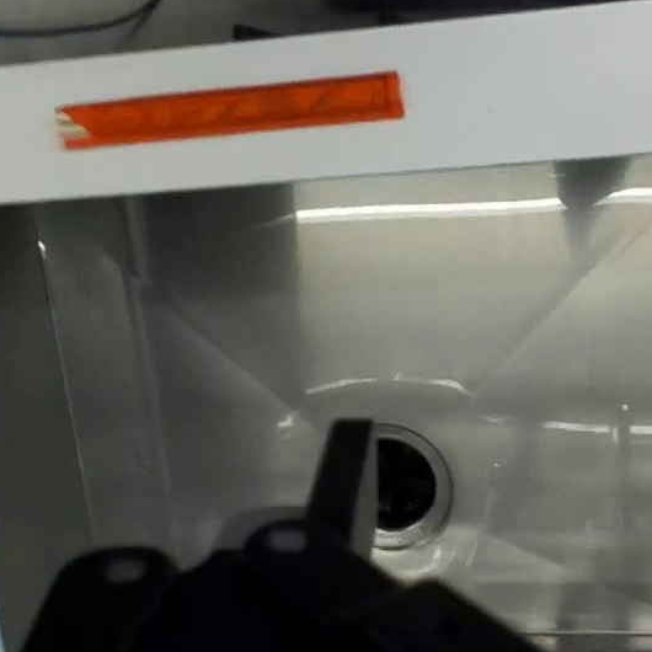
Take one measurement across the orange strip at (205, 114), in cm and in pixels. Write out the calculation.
Physical span ≈ 22.8 cm
Edges: (58, 130), (402, 94)
Span in the image = √((402 - 58)² + (130 - 94)²) = 346 px
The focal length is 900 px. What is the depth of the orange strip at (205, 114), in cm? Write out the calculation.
Depth = focal length × physical span / span in the image = 900 × 22.8 / 346 = 59.3 cm
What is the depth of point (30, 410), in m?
0.752
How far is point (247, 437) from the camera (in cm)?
80.5
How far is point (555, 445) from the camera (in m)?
0.762
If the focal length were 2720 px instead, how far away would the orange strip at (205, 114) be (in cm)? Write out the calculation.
Depth = focal length × physical span / span in the image = 2720 × 22.8 / 346 = 179.2 cm
